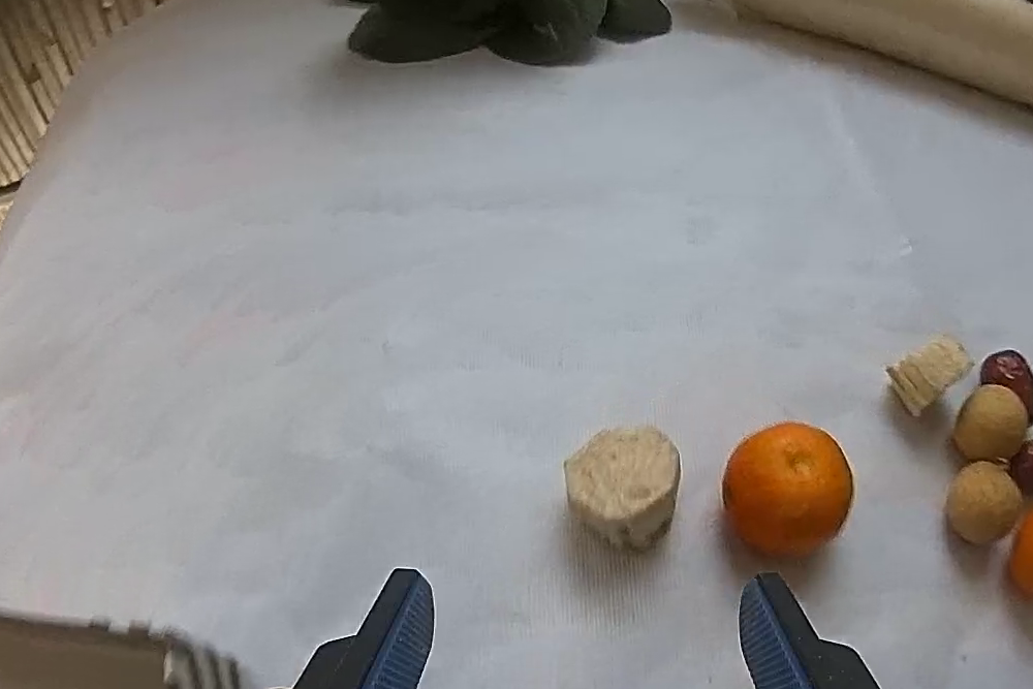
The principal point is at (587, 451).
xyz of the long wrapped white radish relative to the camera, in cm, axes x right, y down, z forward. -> (16.5, -22.4, 25.8)
